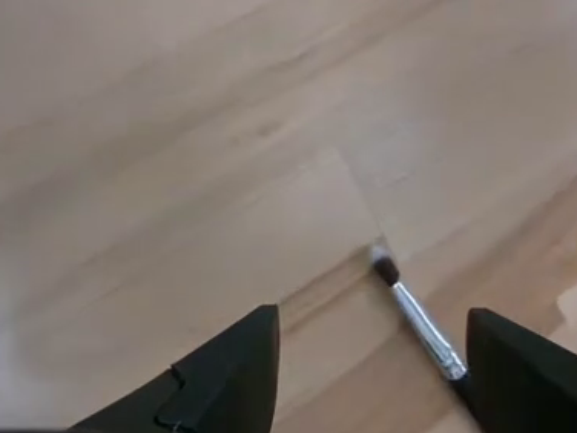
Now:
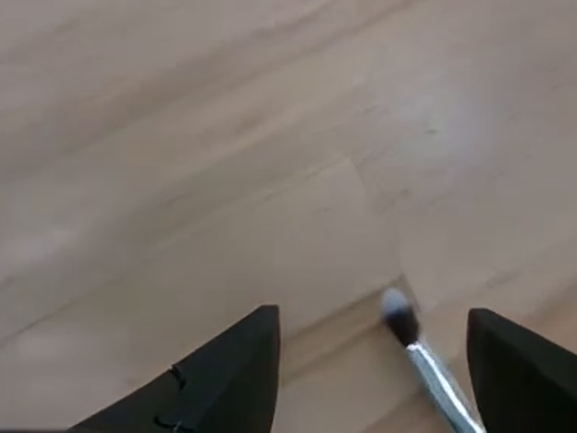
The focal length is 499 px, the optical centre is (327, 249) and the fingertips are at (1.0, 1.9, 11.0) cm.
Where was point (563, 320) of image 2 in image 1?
[504, 264]
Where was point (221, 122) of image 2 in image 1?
[242, 132]
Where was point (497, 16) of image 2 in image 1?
[437, 46]
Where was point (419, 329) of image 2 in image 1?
[399, 275]
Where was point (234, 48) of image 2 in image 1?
[252, 78]
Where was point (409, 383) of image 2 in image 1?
[395, 317]
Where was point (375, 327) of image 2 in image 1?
[365, 275]
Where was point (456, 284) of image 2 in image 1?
[424, 239]
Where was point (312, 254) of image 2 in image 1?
[317, 222]
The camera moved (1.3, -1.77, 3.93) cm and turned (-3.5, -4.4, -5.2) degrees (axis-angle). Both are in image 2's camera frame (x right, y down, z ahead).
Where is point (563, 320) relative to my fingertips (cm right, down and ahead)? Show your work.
Same point in image 1: (504, 264)
Lens distortion: small
With the camera's turn undone = (504, 264) rotated by (3.5, 4.4, 5.2) degrees = (547, 252)
Shift in y = 252 − 320 = -68 px
Pixels from centre = 252 − 249 = 3 px
Depth = (focal length × move down − pixels from centre × move ahead) ÷ shift = (499 × (-1.77) − 3 × 3.93) ÷ (-68) = (-883.23 − 11.79) ÷ (-68) = -895.02 ÷ (-68) = 13.2 cm
Right of the camera = (x − centre x) × depth ÷ focal length = (563 − 327) × 13.2 ÷ 499 = 6.2 cm
Down from the camera = (y − centre y) × depth ÷ focal length = (320 − 249) × 13.2 ÷ 499 = 1.9 cm
From the fingertips = (right, down, depth) − fingertips = (6.2, 1.9, 13.2) − (1.0, 1.9, 11.0) = (5.2, 0.0, 2.2) cm
Between the fingers? no
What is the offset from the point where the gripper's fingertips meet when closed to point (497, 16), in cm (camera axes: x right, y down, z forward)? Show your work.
Same point in image 1: (437, 46)
Lens distortion: small
With the camera's turn undone = (437, 46) rotated by (3.5, 4.4, 5.2) degrees = (502, 18)
Shift in x = 502 − 497 = 5 px, too small to triangulate
Estimated depth ≈ 11.0 cm
Right of the camera = (x − centre x) × depth ÷ focal length = (497 − 327) × 11.0 ÷ 499 = 3.7 cm
Down from the camera = (y − centre y) × depth ÷ focal length = (16 − 249) × 11.0 ÷ 499 = -5.1 cm
From the fingertips = (right, down, depth) − fingertips = (3.7, -5.1, 11.0) − (1.0, 1.9, 11.0) = (2.7, -7.0, 0.0) cm
Between the fingers? no
